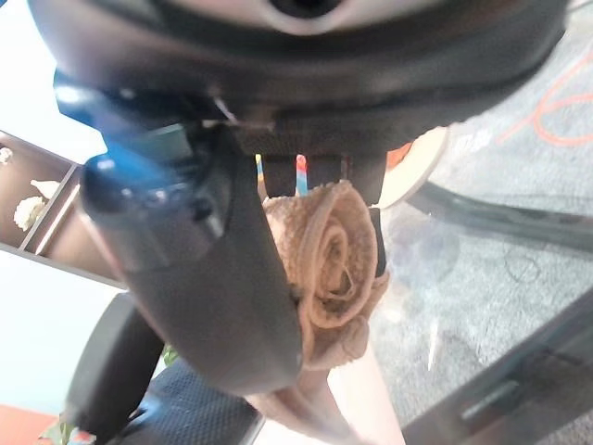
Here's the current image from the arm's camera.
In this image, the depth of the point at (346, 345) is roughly 8.6 centimetres.
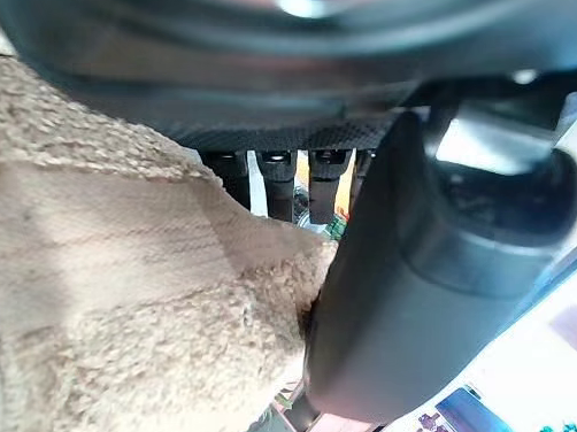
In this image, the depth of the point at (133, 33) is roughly 5.1 centimetres.
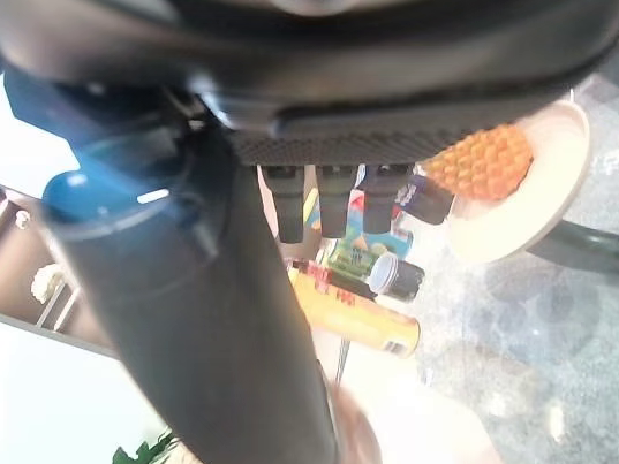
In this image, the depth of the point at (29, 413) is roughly 116.8 centimetres.
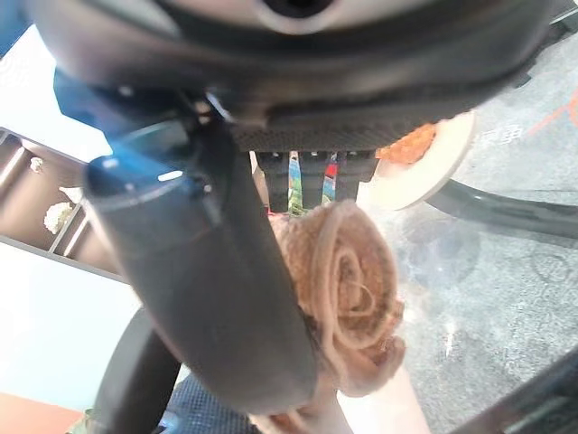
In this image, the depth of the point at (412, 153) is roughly 40.5 centimetres.
